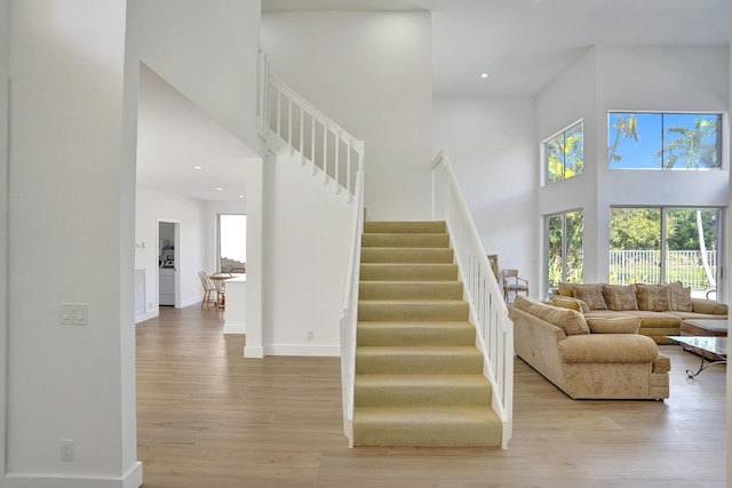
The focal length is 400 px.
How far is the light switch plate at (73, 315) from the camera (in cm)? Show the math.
Edge pixels: (59, 314), (87, 314)
True size ≈ 16.0 cm
Size in the image = 87 - 59 = 28 px
Distance = focal length · true size / size in the image = 400 · 16.0 / 28 = 228.6 cm
